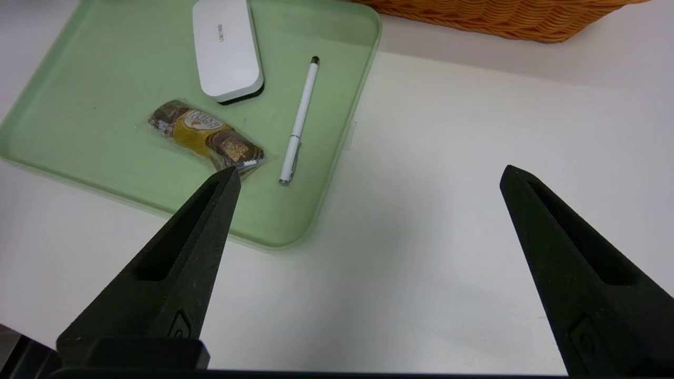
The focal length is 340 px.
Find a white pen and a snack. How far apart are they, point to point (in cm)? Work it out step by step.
White pen: at (293, 145), depth ≈ 31.8 cm
Snack: at (183, 122), depth ≈ 30.9 cm
Offset across the image ≈ 10.1 cm
Depth offset = 31.8 - 30.9 = 0.9 cm
Straight-line distance = sqrt(offset across the image^2 + depth offset^2) = sqrt(10.1^2 + 0.9^2) = 10.1 cm
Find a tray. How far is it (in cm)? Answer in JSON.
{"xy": [118, 67], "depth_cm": 39.2}
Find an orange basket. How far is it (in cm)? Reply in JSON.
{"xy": [539, 20], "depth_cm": 29.3}
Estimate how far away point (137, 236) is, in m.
0.325
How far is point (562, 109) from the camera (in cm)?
30.1
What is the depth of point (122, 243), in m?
0.325
